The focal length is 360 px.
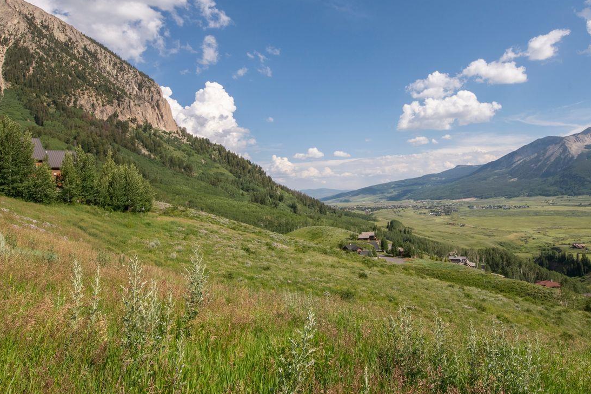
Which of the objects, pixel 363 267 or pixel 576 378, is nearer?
pixel 576 378

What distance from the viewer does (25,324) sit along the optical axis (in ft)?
17.3

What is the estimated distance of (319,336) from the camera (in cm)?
637

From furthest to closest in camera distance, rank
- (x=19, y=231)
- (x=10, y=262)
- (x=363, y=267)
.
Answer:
1. (x=363, y=267)
2. (x=19, y=231)
3. (x=10, y=262)

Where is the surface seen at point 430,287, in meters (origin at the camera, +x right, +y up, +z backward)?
(12.78, -8.31, -32.05)

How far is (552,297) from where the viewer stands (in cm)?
3851

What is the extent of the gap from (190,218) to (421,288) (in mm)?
36347

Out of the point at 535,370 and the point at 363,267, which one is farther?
the point at 363,267

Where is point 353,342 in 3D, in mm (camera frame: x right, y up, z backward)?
(1056, -2397, -6052)

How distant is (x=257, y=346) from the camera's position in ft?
18.7

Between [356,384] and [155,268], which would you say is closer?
[356,384]

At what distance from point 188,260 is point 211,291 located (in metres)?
17.2

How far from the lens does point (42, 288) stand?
27.0 ft

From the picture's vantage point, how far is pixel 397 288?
28.6m

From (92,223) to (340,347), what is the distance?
35713mm

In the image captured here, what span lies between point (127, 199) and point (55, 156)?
50306 millimetres

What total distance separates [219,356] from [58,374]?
167cm

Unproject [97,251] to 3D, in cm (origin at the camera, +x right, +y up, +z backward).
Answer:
(-986, -270, -2069)

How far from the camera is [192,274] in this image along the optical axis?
266 inches

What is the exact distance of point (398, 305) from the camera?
21.9 m

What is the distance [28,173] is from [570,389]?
52.9 m

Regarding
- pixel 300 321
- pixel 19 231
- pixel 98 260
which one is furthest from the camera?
pixel 19 231

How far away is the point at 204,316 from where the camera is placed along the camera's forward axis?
6.81m
